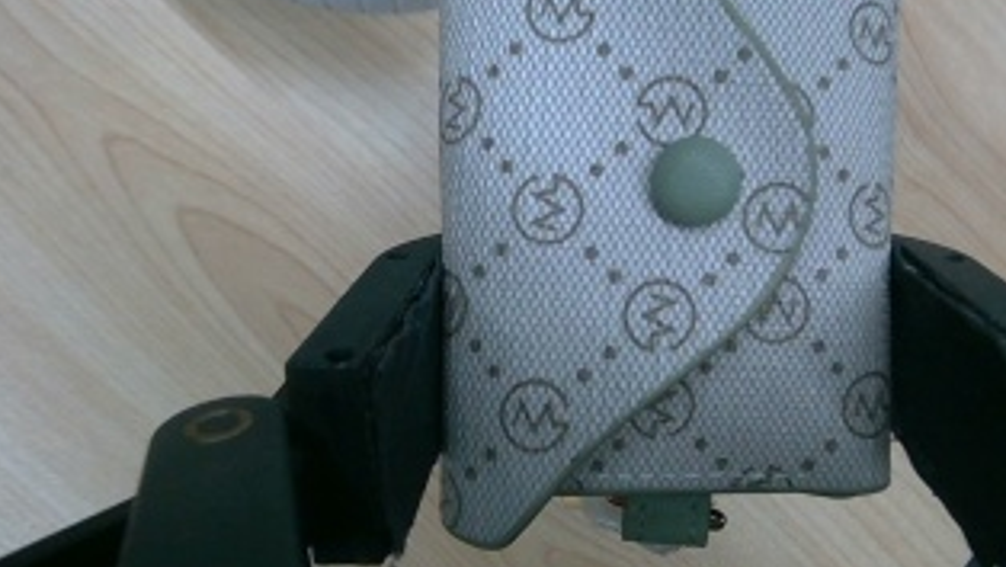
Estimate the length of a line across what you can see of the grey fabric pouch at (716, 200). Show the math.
Physical span ≈ 5.3 cm
Opposite edges: (446, 200), (889, 200)
Apparent span = 889 − 446 = 443 px
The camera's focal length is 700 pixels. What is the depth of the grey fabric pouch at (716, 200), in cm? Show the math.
Depth = focal length × physical span / apparent span = 700 × 5.3 / 443 = 8.4 cm
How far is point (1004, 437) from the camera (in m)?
0.068
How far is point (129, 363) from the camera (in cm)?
19.3
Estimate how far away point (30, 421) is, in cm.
18.6
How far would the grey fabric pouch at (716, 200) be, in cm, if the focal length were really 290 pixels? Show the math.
Depth = focal length × physical span / apparent span = 290 × 5.3 / 443 = 3.5 cm
